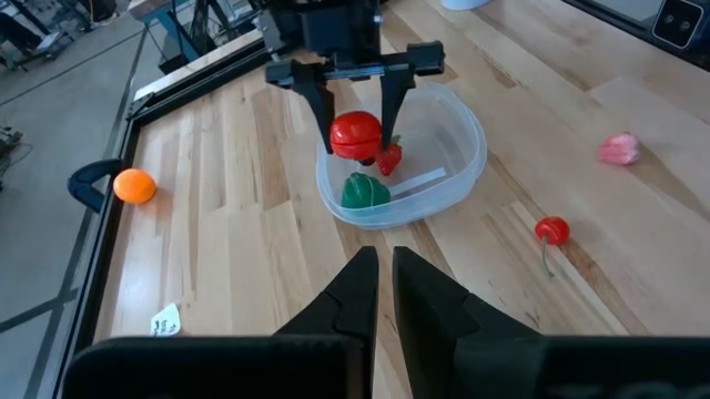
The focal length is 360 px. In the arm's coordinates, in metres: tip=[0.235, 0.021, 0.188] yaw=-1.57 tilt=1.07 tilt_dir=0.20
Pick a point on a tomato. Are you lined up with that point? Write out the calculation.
Tomato: at (355, 131)
Spot straight below the gripper: (470, 397)
Gap right in the image ≈ -0.051 m
Gap up in the image ≈ 0.205 m
Image right, in the arm's axes = (cos(yaw), sin(yaw)) = (cos(-1.57), sin(-1.57)) = (0.001, -1.000)
Image up, in the arm's axes = (-sin(yaw), cos(yaw)) = (1.000, 0.001)
Move = gap right × image right + gap up × image up = -0.051 × (0.001, -1.000) + 0.205 × (1.000, 0.001) = (0.205, 0.051) m
Goal = tip + move = (0.235, 0.021) + (0.205, 0.051) = (0.440, 0.072) m
Distance to move = √(0.205² + 0.051²) = 0.211 m
Lined up (within 0.02 m)? 0.211 ≥ 0.02, so no
